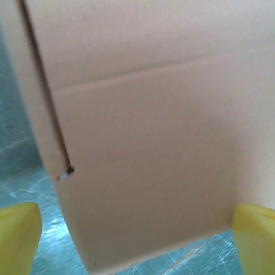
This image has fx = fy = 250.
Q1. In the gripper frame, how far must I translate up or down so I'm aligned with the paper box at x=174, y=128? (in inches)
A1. Target offset 1.4 in up.

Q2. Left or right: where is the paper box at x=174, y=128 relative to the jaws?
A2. That's right.

